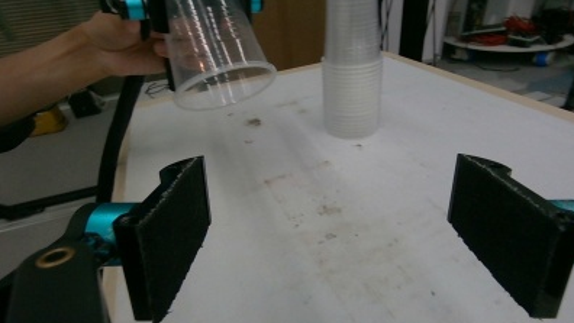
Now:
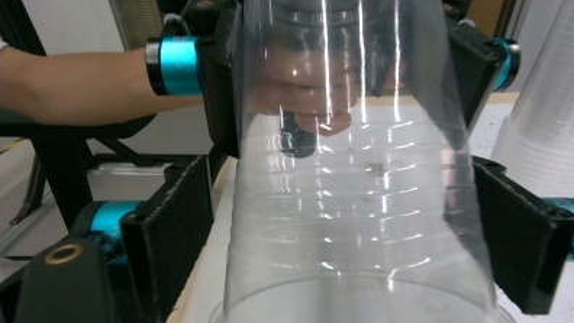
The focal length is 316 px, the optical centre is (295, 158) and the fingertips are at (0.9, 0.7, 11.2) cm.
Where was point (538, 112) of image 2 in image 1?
[336, 46]
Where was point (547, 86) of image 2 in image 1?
[335, 27]
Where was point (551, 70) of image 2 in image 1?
[335, 17]
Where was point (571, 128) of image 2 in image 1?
[356, 50]
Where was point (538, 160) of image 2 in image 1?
[347, 76]
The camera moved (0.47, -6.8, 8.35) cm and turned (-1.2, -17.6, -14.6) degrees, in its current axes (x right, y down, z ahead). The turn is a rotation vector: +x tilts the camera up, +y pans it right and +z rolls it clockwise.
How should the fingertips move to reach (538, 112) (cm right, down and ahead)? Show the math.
Same point in image 1: (336, 46)
Lens distortion: small
With the camera's turn undone = (336, 46) rotated by (1.2, 17.6, 14.6) degrees = (475, 55)
Shift in x = 475 − 538 = -63 px
Pixels from centre = 475 − 295 = 180 px
Depth = (focal length × move right − pixels from centre × move ahead) / shift = (316 × 0.47 − 180 × 8.35) / (-63) = (148.52 − 1503) / (-63) = -1354.48 / (-63) = 21.5 cm
Right of the camera ≈ 16.7 cm
Down from the camera ≈ -3.2 cm
From the fingertips = (right, down, depth) − fingertips = (16.7, -3.2, 21.5) − (0.9, 0.7, 11.2) = (15.8, -3.9, 10.3) cm
Would the fingertips close on that exact spot? no
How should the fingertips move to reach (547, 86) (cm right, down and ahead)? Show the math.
Same point in image 1: (335, 27)
Lens distortion: small
With the camera's turn undone = (335, 27) rotated by (1.2, 17.6, 14.6) degrees = (479, 33)
Shift in x = 479 − 547 = -68 px
Pixels from centre = 479 − 295 = 184 px
Depth = (focal length × move right − pixels from centre × move ahead) / shift = (316 × 0.47 − 184 × 8.35) / (-68) = (148.52 − 1536.4) / (-68) = -1387.88 / (-68) = 20.4 cm
Right of the camera ≈ 16.4 cm
Down from the camera ≈ -4.8 cm
From the fingertips = (right, down, depth) − fingertips = (16.4, -4.8, 20.4) − (0.9, 0.7, 11.2) = (15.5, -5.5, 9.2) cm
Would the fingertips close on that exact spot? no
